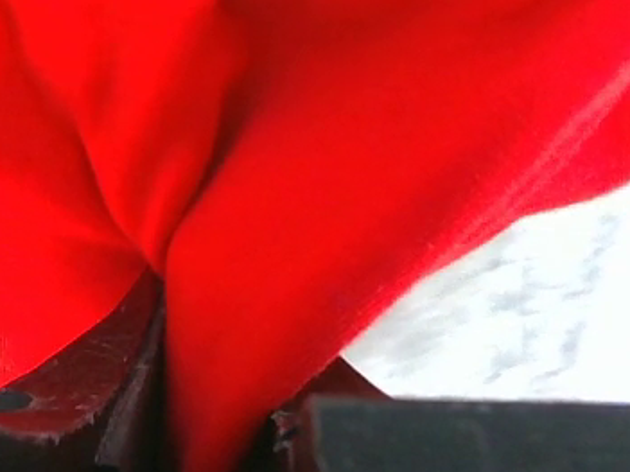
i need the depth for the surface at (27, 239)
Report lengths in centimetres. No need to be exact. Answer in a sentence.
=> From the viewpoint of this photo, the surface at (27, 239) is 14 centimetres away.
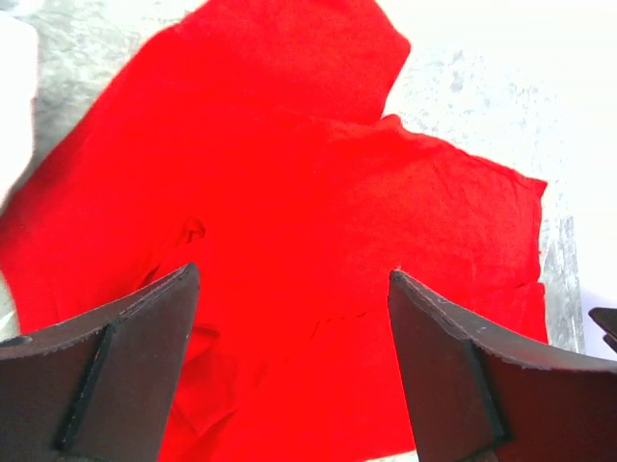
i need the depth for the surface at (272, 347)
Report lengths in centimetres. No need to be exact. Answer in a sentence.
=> From the viewpoint of this photo, the surface at (272, 347) is 29 centimetres away.
